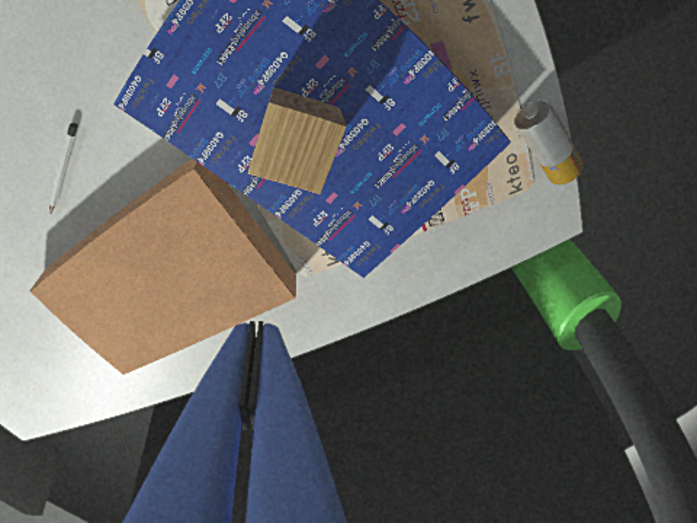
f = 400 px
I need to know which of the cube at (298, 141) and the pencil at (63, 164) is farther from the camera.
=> Probably the pencil.
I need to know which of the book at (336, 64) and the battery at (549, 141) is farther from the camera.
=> Probably the battery.
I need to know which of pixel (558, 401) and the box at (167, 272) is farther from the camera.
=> Probably pixel (558, 401).
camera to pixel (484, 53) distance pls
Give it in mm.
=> The camera is 252 mm from pixel (484, 53).
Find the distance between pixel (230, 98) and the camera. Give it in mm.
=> It's about 223 mm away.
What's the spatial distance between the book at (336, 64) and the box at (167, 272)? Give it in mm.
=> Around 198 mm, point to point.
